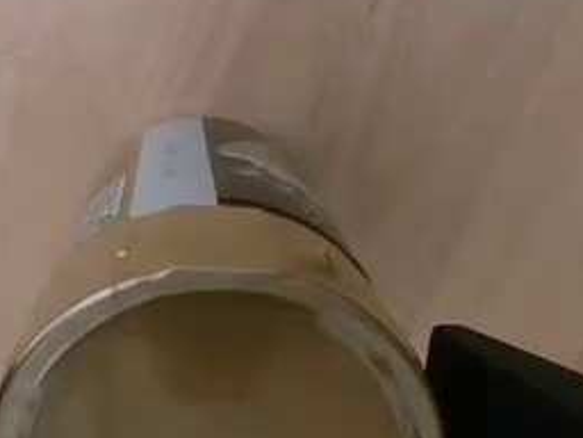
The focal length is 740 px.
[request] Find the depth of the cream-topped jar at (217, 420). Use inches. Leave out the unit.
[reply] 3.6
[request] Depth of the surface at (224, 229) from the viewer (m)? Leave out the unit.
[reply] 0.095
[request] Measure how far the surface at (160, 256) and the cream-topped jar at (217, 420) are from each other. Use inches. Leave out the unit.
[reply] 0.9
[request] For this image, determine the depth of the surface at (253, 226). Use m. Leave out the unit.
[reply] 0.098
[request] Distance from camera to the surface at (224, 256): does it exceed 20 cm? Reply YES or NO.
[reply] NO.
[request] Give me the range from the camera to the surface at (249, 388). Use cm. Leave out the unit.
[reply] 9.0
